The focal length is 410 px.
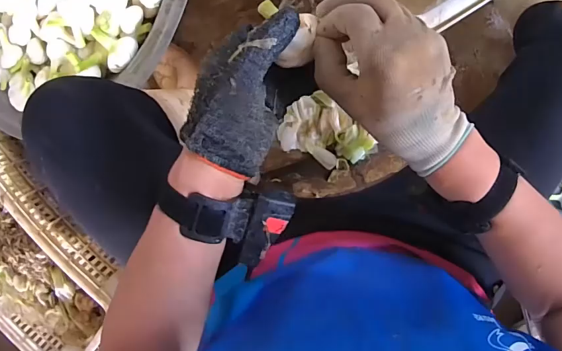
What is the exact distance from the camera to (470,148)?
274mm

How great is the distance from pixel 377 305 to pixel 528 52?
0.413m

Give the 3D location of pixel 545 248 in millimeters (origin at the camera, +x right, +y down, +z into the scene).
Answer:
(205, 65, 269)

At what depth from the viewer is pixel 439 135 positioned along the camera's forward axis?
10.55 inches

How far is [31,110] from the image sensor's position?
1.349ft

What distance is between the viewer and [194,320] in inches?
12.52

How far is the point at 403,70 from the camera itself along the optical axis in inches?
9.40

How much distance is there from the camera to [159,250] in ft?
0.978

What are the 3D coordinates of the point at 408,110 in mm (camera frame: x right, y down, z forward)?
(83, -42, 253)

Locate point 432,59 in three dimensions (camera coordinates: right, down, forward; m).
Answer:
(0.099, -0.075, 0.244)

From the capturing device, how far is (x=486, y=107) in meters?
0.465

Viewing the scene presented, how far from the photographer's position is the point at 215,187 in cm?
29.8

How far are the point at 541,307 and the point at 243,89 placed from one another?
0.306 metres

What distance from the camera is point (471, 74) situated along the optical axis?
2.833 ft

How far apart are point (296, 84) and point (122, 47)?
19.95 inches
